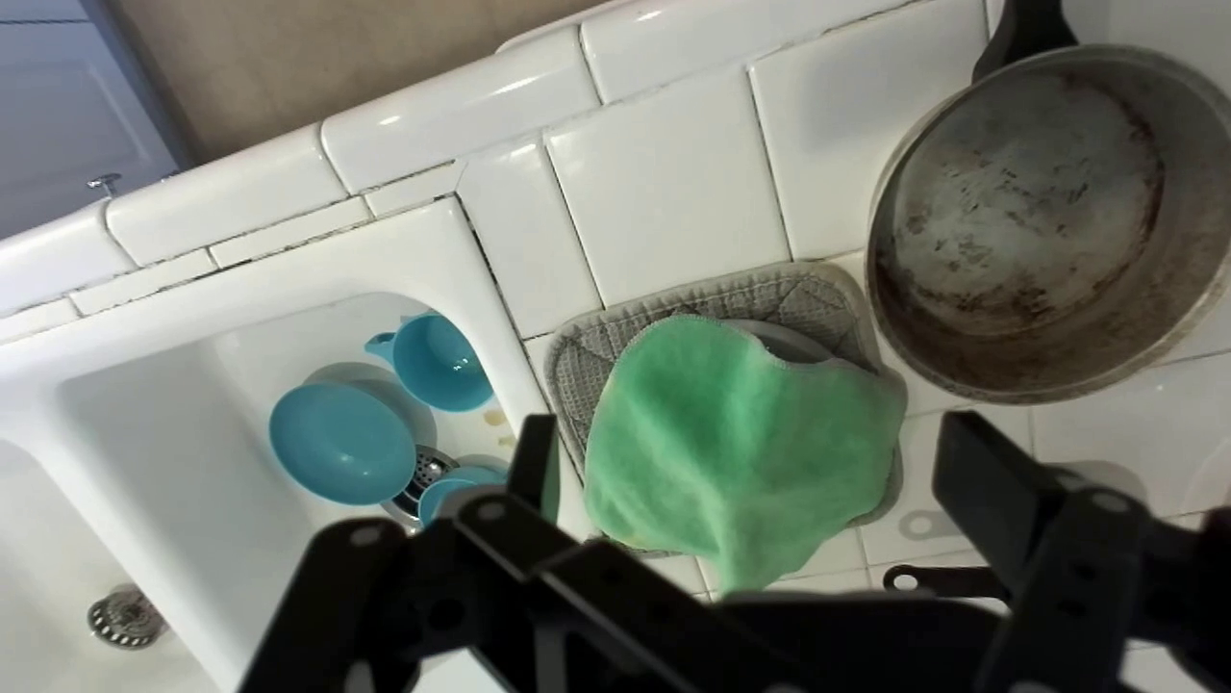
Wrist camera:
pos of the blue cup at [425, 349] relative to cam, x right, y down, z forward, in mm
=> (-170, -2, 618)
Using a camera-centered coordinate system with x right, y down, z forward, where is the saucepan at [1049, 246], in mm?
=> (222, -54, 365)
